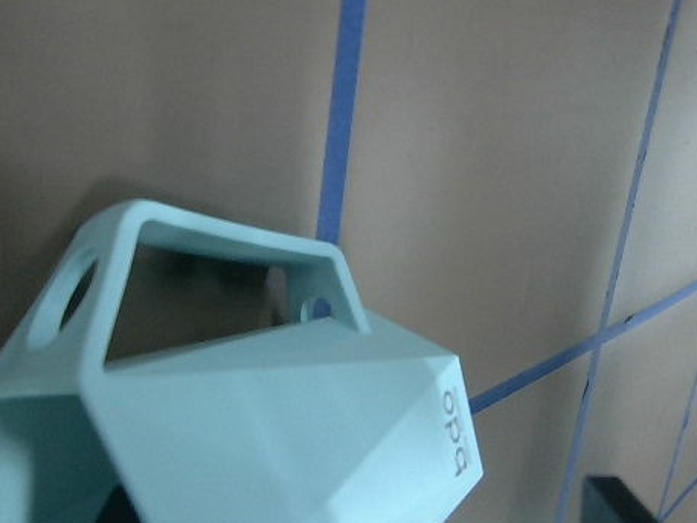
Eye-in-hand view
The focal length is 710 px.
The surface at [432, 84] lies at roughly 234mm from the camera.
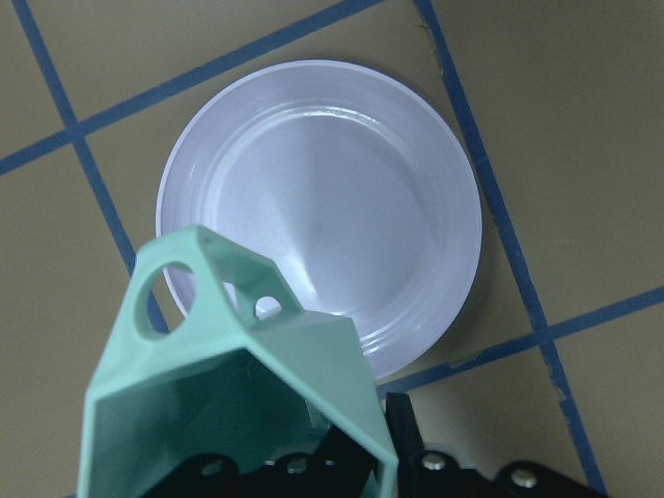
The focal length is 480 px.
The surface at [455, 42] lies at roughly 294mm from the camera.
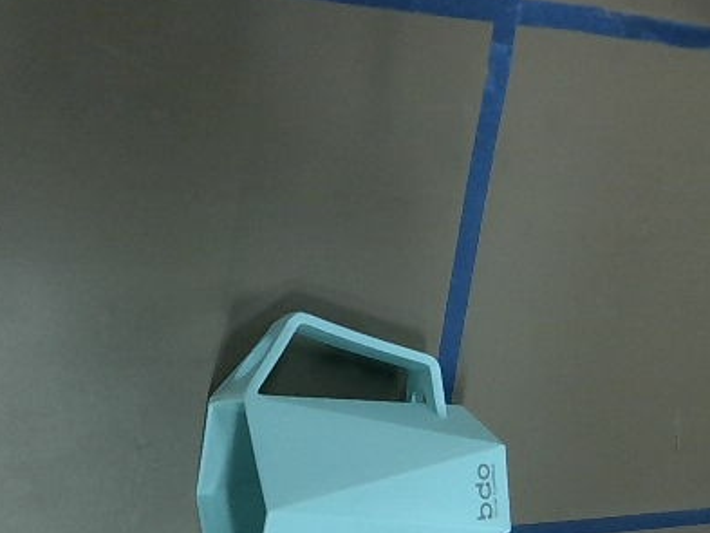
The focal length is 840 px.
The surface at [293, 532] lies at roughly 274mm from the camera.
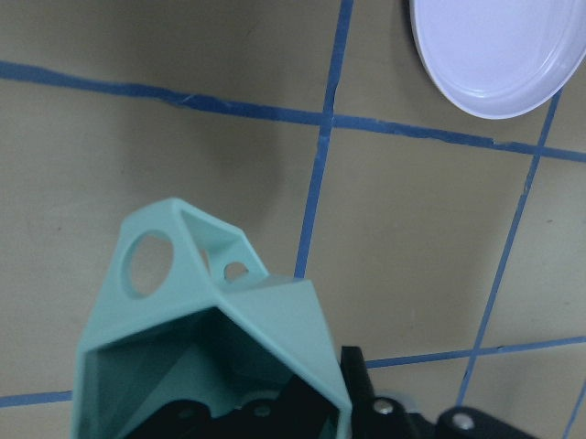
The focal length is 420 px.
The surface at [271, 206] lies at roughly 342mm from the camera.
